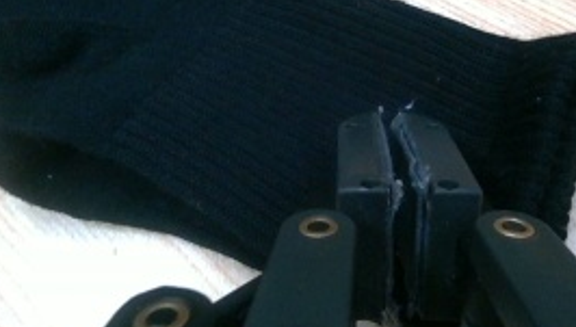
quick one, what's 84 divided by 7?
84 divided by 7 is 12.
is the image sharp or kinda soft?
a bit soft and grainy
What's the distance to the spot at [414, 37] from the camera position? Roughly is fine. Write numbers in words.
ten centimetres
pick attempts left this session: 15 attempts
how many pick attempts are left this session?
There are 15 attempts left this session.
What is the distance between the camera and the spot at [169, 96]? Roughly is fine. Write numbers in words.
eleven centimetres
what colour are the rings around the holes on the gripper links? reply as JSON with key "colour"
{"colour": "brass"}
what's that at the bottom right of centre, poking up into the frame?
the gripper's jaws
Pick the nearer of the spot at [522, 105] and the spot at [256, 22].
the spot at [522, 105]
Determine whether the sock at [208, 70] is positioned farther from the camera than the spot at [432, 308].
yes
